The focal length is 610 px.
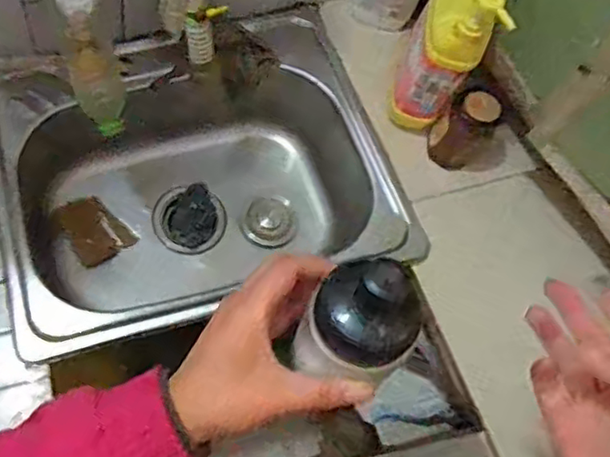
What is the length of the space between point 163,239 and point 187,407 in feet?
1.870

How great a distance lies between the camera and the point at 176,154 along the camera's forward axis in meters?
0.946

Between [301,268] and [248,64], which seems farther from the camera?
[248,64]

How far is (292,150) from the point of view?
98.9 centimetres

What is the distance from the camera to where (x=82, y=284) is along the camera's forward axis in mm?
836

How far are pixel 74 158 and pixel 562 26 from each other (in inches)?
25.09

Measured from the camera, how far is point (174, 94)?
0.900m

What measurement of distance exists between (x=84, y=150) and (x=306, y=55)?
0.369 m

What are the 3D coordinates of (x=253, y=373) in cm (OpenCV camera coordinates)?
(-3.3, 8.6, 37.6)

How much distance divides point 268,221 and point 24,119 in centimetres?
38.7

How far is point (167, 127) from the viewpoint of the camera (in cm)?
92.1

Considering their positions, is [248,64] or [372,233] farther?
[248,64]

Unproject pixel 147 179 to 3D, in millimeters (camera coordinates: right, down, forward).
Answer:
(-248, -77, 933)

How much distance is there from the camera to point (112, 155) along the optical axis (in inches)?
35.36

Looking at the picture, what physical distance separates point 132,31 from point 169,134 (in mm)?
186

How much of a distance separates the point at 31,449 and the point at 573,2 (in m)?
0.675

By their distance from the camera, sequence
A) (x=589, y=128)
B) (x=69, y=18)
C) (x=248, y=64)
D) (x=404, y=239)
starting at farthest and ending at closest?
(x=248, y=64) > (x=404, y=239) > (x=589, y=128) > (x=69, y=18)

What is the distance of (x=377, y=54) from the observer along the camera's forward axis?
951 mm

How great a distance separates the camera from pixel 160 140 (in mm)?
927

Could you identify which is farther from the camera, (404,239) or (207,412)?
(404,239)

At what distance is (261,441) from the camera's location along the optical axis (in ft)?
4.463

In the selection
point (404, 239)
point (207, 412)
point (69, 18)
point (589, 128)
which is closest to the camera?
point (207, 412)

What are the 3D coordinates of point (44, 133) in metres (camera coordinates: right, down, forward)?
(-0.353, -0.128, 0.778)
